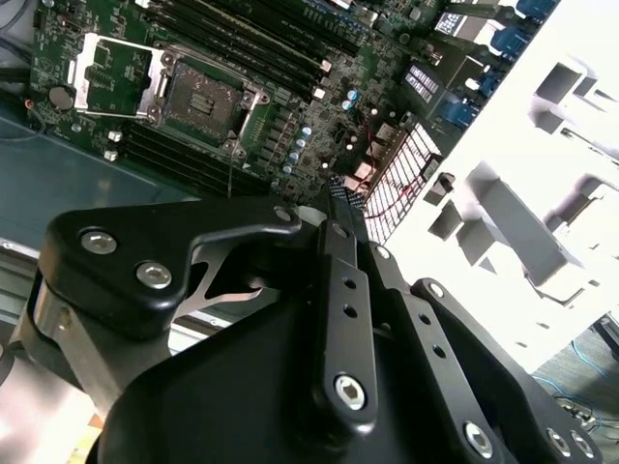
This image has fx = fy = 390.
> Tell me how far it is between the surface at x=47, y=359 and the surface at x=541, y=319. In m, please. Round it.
The distance is about 0.54 meters.
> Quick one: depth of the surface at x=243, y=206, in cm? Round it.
About 11 centimeters from the camera.
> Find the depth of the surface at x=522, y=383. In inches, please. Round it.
3 inches.
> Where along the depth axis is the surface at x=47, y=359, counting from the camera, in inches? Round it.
About 3 inches.
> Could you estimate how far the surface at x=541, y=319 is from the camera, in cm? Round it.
The surface at x=541, y=319 sits about 48 centimeters away.
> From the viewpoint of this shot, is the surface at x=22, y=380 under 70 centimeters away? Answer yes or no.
Yes
